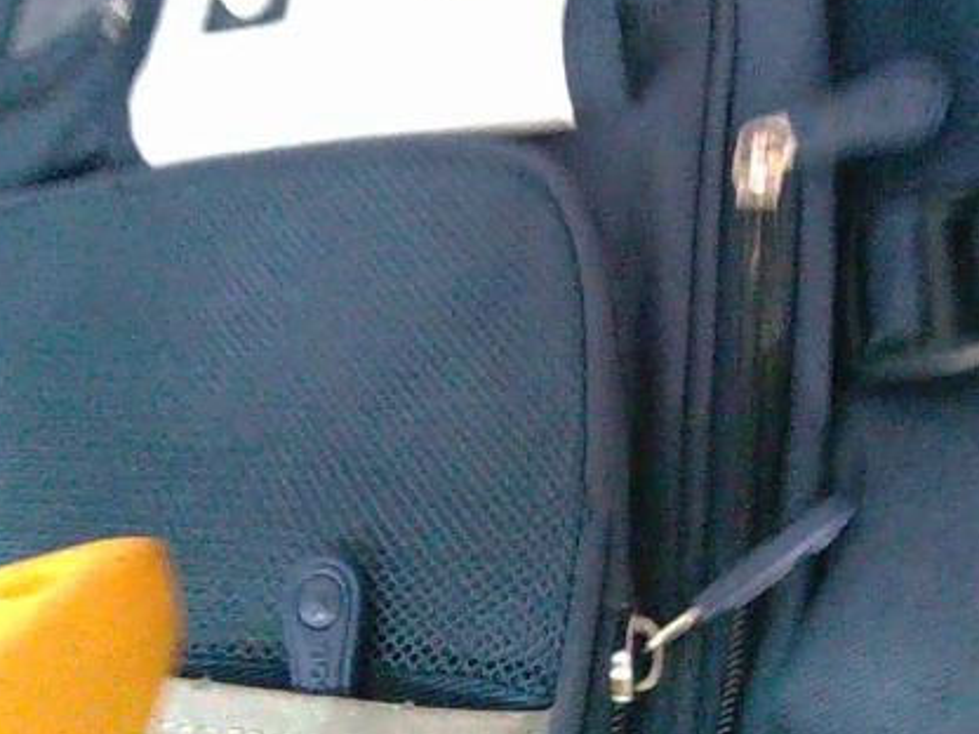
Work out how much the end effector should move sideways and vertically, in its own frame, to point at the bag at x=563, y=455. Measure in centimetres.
left 0.7 cm / down 2.9 cm
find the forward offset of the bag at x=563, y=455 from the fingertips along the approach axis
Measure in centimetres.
approximately 5.6 cm
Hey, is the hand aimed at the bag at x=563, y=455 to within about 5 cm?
yes
